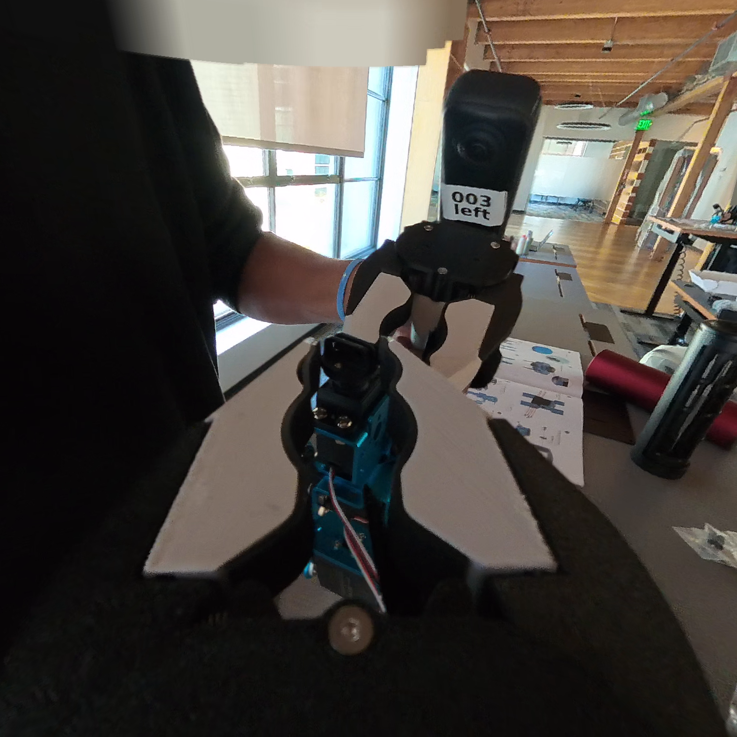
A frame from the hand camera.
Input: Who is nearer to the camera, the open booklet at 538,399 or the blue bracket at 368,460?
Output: The blue bracket is the nearer one.
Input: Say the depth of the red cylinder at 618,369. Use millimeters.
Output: That's 615 mm.
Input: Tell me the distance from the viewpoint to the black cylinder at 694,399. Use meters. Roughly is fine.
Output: That's 0.43 m.
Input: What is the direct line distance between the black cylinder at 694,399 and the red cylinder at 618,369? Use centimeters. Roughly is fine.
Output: Somewhere around 19 cm.
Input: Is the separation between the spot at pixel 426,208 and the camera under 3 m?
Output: no
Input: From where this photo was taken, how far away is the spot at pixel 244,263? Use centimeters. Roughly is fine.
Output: Estimated at 40 cm.
